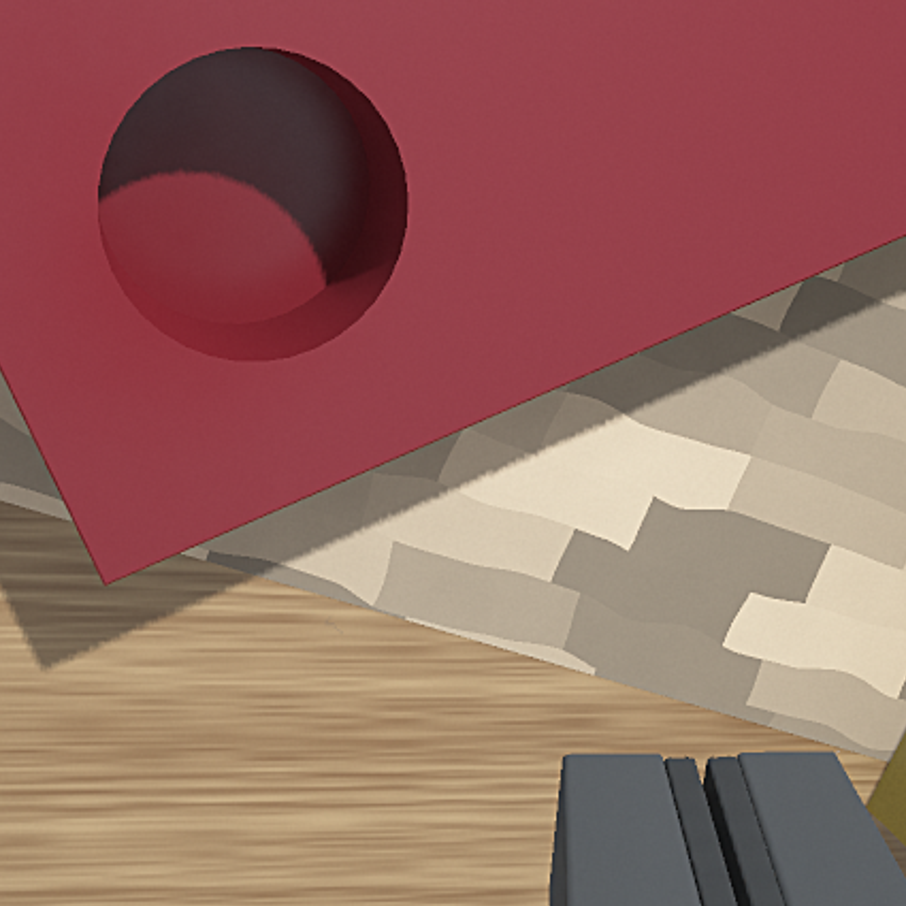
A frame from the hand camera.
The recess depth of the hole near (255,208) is 0.036 m.
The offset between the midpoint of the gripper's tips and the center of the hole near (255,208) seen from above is 0.021 m.
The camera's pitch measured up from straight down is 19 deg.
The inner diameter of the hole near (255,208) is 0.049 m.
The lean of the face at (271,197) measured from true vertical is 90 deg.
